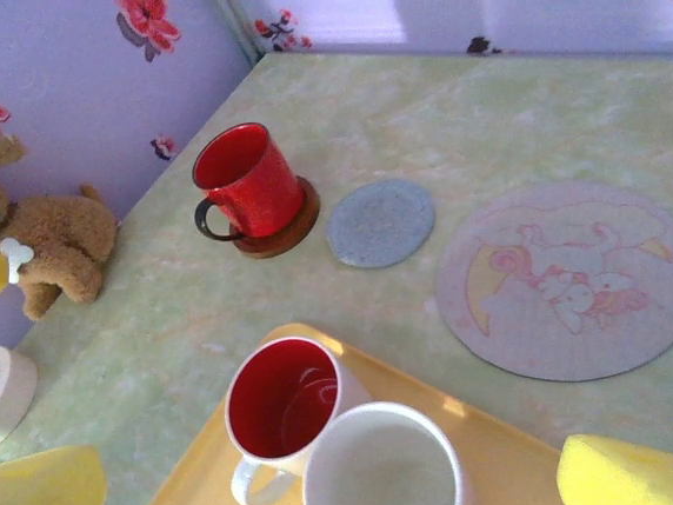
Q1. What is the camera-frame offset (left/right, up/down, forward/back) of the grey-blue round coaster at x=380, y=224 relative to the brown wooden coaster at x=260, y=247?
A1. Right 0.121 m / up 0.019 m / back 0.043 m.

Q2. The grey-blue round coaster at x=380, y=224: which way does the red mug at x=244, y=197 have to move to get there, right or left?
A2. Right.

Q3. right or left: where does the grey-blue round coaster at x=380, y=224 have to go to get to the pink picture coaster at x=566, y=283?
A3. Right.

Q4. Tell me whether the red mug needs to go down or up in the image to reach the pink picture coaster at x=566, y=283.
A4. Down.

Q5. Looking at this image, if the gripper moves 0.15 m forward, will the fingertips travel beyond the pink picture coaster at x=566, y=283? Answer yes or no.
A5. No.

